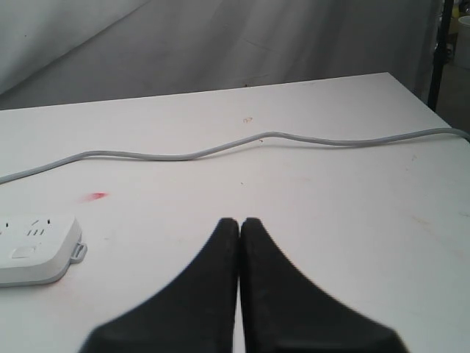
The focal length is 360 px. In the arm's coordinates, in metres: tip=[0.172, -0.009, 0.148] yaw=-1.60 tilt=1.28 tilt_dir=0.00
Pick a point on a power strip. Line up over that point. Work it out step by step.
Power strip: at (33, 250)
Going straight down, the gripper lands: below the picture
Error right in the picture ≈ -0.193 m
Error up in the picture ≈ 0.138 m
Picture right, in the arm's axes = (cos(yaw), sin(yaw)) = (cos(-1.60), sin(-1.60)) = (-0.029, -1.000)
Picture up, in the arm's axes = (-sin(yaw), cos(yaw)) = (1.000, -0.029)
Move = error right × picture right + error up × picture up = -0.193 × (-0.029, -1.000) + 0.138 × (1.000, -0.029) = (0.144, 0.189) m
New position = tip + move = (0.172, -0.009) + (0.144, 0.189) = (0.316, 0.180) m
Length of the move = √(0.144² + 0.189²) = 0.238 m
Lined up before moving (within 0.02 m)? 0.238 ≥ 0.02, so no
